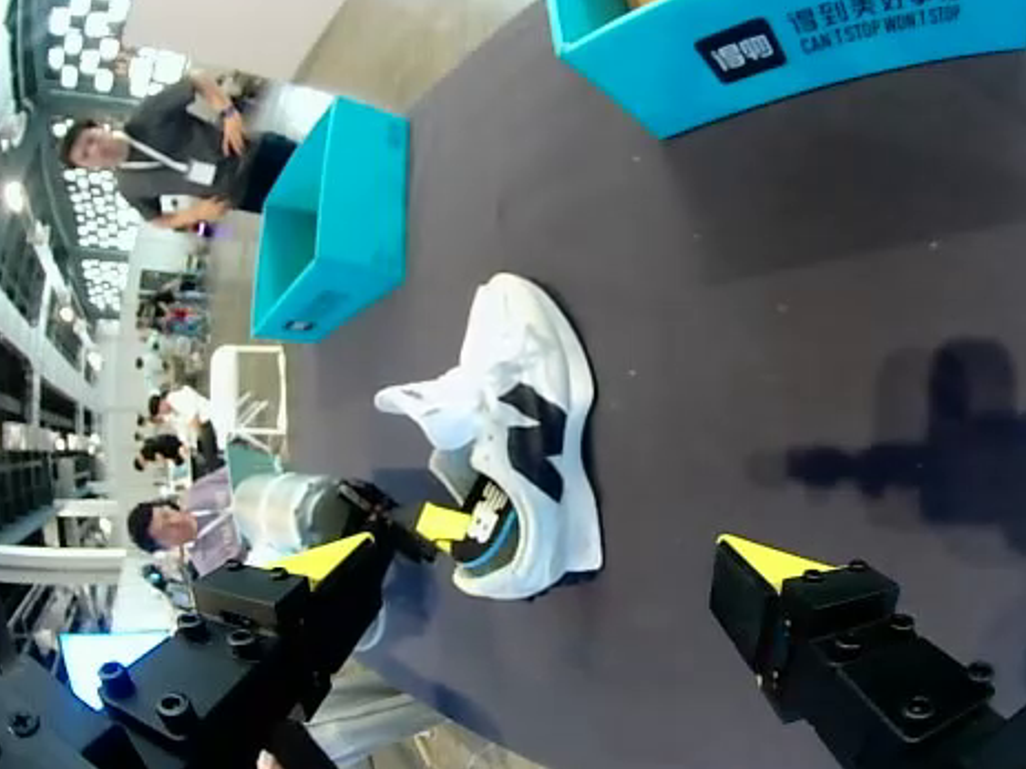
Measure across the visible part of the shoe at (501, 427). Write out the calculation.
True span ≈ 21.8 cm
Opposite edges: (463, 341), (565, 570)
Span in the image = sqrt((565 - 463)^2 + (570 - 341)^2) = 251 px
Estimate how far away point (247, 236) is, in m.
4.939
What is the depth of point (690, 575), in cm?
33.5
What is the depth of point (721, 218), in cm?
33.2
